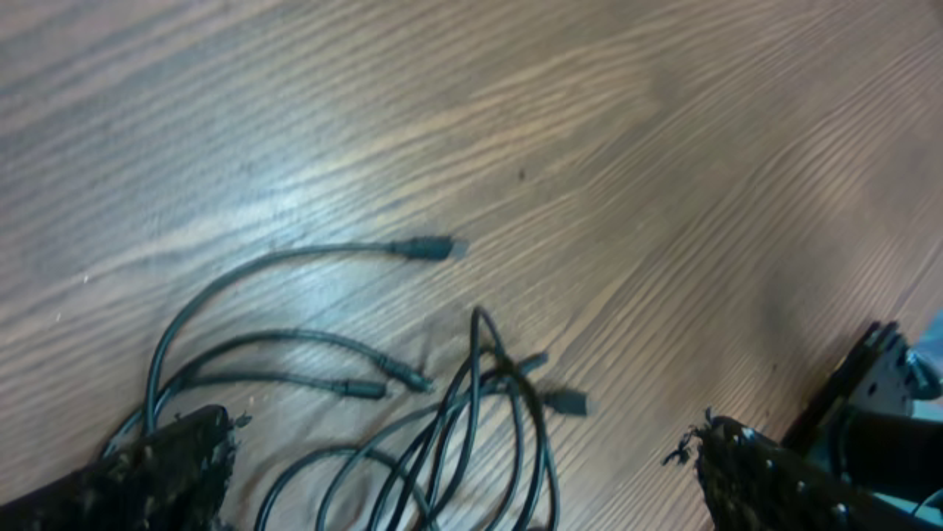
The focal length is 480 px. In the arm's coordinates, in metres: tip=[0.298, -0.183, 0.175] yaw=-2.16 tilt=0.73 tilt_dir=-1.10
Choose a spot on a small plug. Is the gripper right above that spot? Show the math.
Small plug: pixel (568, 400)
Spot straight below the gripper: (333, 376)
Gap right in the picture ≈ 0.151 m
Gap up in the picture ≈ -0.017 m
Picture right, in the arm's axes = (cos(yaw), sin(yaw)) = (cos(-2.16), sin(-2.16)) = (-0.556, -0.831)
Picture up, in the arm's axes = (-sin(yaw), cos(yaw)) = (0.831, -0.556)
Move = gap right · picture right + gap up · picture up = 0.151 · (-0.556, -0.831) + (-0.017) · (0.831, -0.556) = (-0.098, -0.116) m
Goal = tip + move = (0.298, -0.183) + (-0.098, -0.116) = (0.200, -0.299) m
Distance to move = √((-0.098)² + (-0.116)²) = 0.152 m
Lined up (within 0.02 m)? 0.152 ≥ 0.02, so no
